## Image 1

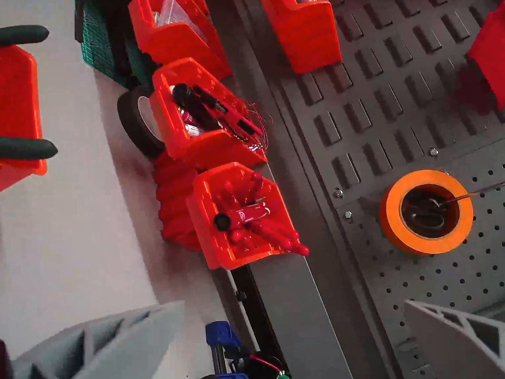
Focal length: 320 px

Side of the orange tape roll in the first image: right.
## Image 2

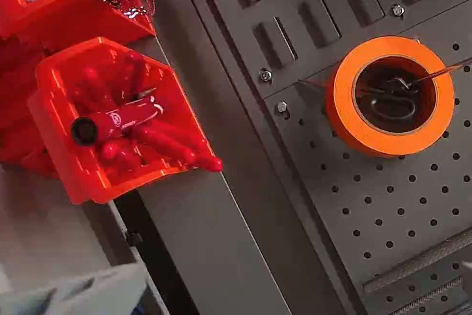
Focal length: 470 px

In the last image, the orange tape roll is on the right.
